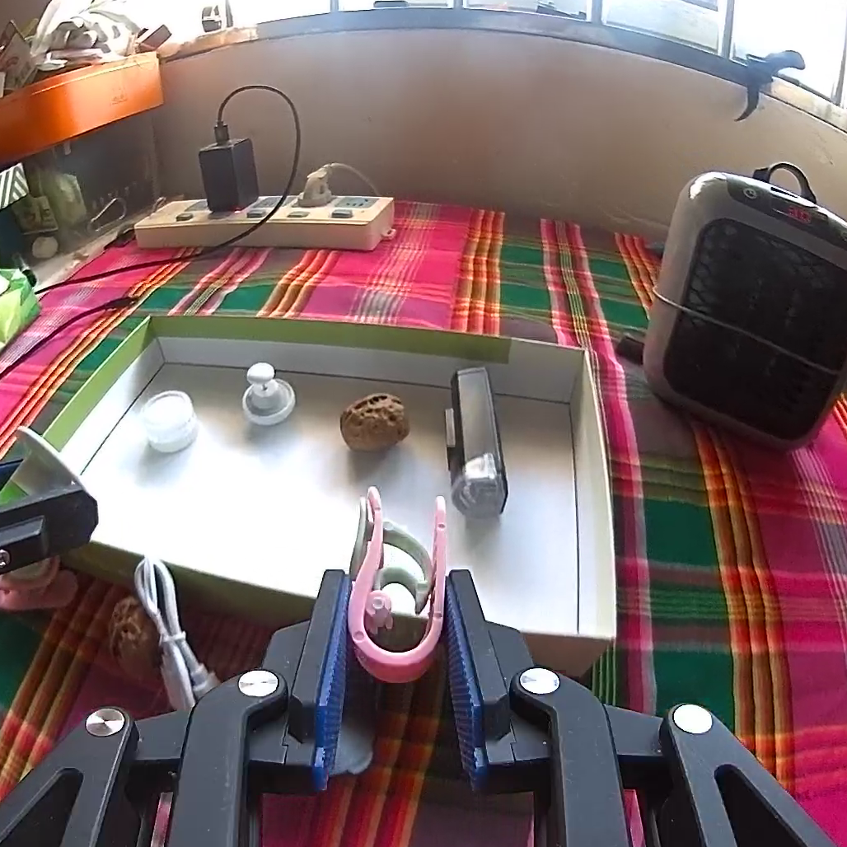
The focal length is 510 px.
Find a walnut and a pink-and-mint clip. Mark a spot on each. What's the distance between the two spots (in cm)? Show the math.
Walnut: at (374, 423), depth ≈ 21.2 cm
Pink-and-mint clip: at (369, 602), depth ≈ 10.6 cm
Offset in the image plane ≈ 4.5 cm
Depth offset = 21.2 - 10.6 = 10.6 cm
Distance = √(offset in the image plane² + depth offset²) = √(4.5² + 10.6²) = 11.5 cm
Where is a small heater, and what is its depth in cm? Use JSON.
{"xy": [767, 293], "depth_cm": 17.6}
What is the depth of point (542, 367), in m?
0.235
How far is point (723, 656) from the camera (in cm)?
15.3
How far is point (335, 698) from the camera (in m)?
0.081
